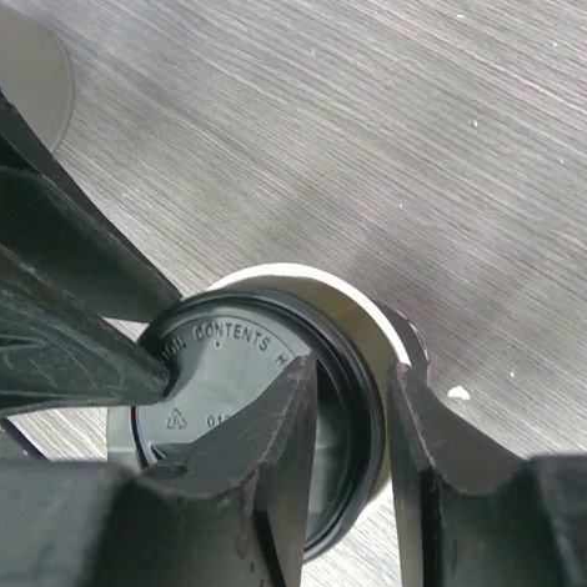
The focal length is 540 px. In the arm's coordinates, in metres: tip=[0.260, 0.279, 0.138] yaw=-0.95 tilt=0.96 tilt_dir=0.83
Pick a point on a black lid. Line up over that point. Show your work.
Black lid: pixel (232, 334)
Where the gripper would land: (353, 371)
Gap right in the image ≈ -0.035 m
Gap up in the image ≈ 0.011 m
Image right, in the arm's axes = (cos(yaw), sin(yaw)) = (cos(-0.95), sin(-0.95)) = (0.582, -0.813)
Image up, in the arm's axes = (-sin(yaw), cos(yaw)) = (0.813, 0.582)
Move = gap right × image right + gap up × image up = -0.035 × (0.582, -0.813) + 0.011 × (0.813, 0.582) = (-0.011, 0.035) m
Goal = tip + move = (0.260, 0.279) + (-0.011, 0.035) = (0.249, 0.314) m
Distance to move = √((-0.011)² + 0.035²) = 0.037 m
Lined up before moving (within 0.02 m)? 0.037 ≥ 0.02, so no
